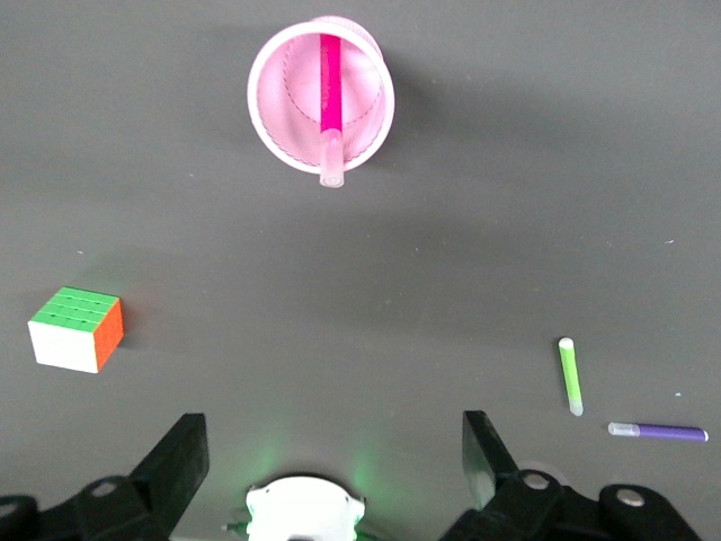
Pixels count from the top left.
Prompt: Distance and direction, both horizontal and vertical, from the gripper's aim to the pink marker at pixel (331, 96)?
(A) left: 1.1 cm; down: 16.8 cm
(B) left: 1.1 cm; up: 16.8 cm
Response: B

Prompt: Still short of the pink marker at pixel (331, 96) after the jaws advance 30 cm straight ahead?
(A) No
(B) Yes
Response: A

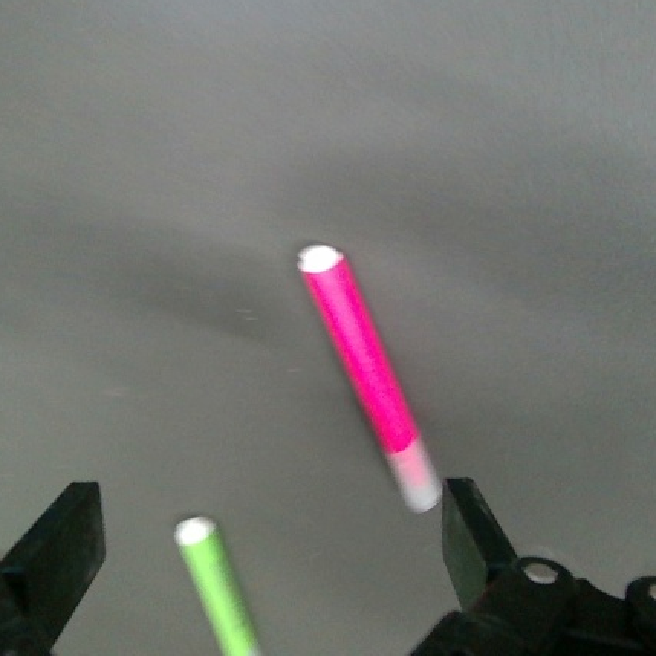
Prompt: Distance and direction, both horizontal and vertical, from the gripper's aim to the pink marker at pixel (326, 269)?
(A) right: 1.6 cm; up: 6.6 cm
(B) right: 1.6 cm; down: 6.6 cm
Response: A

Prompt: Still short of the pink marker at pixel (326, 269) after the jaws advance 3 cm straight ahead?
(A) Yes
(B) No
Response: A

